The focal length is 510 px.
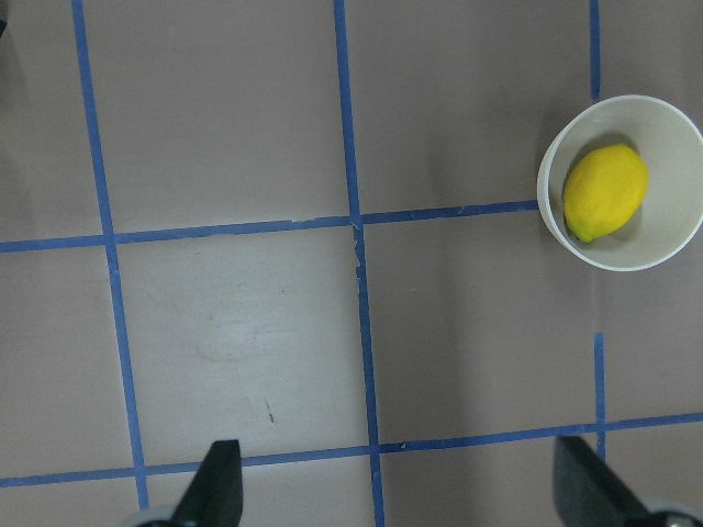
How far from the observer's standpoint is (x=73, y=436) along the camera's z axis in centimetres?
51.2

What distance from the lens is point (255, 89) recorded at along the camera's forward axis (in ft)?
1.570

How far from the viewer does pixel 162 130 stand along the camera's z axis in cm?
47.9

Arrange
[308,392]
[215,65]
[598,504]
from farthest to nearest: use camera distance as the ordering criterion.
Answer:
[308,392], [215,65], [598,504]

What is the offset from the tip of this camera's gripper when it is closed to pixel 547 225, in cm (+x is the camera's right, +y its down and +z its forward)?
(16.2, -9.4, 30.1)

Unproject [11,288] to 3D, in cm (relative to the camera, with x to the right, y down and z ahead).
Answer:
(-33.1, 2.2, 49.0)

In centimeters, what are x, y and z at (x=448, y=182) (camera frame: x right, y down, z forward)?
(9.2, -8.1, 49.7)

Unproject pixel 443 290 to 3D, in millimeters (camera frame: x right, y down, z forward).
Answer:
(89, 25, 511)

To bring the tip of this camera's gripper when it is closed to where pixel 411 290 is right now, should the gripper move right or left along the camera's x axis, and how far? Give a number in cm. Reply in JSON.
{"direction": "right", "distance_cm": 4.4}

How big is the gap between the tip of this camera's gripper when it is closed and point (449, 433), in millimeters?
397

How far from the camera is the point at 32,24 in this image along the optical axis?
1.518 ft

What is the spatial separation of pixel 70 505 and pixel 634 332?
606 millimetres

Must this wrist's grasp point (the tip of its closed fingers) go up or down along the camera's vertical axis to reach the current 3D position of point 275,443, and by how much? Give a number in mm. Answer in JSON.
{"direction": "down", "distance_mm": 125}

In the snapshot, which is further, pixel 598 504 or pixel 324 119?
pixel 324 119

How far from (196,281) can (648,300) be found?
45.8 cm

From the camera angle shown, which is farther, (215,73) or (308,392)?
(308,392)

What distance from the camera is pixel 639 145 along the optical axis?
478mm

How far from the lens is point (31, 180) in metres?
0.479

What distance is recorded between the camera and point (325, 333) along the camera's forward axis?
511 millimetres

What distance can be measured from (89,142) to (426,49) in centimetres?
32.9

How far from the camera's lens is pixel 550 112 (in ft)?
1.622

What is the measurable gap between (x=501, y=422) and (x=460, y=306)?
0.131 meters

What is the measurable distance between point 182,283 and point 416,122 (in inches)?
10.85

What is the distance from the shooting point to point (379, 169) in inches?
19.40

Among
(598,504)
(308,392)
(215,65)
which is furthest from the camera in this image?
(308,392)

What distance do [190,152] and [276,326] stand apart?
0.187 meters
